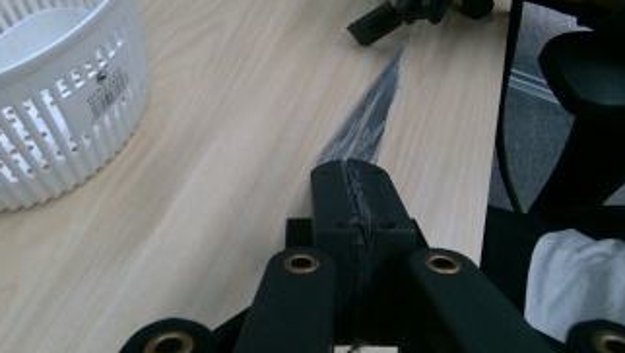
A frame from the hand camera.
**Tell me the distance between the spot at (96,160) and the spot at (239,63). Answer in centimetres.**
Around 13.4cm, point to point.

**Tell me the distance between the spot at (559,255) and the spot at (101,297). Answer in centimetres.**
Around 33.3cm, point to point.

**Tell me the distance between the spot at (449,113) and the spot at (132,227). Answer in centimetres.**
Around 24.1cm, point to point.

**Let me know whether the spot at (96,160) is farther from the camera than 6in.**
Yes

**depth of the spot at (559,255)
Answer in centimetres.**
Depth: 34.2cm.

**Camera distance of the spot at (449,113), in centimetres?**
The camera is 32.9cm from the spot at (449,113).

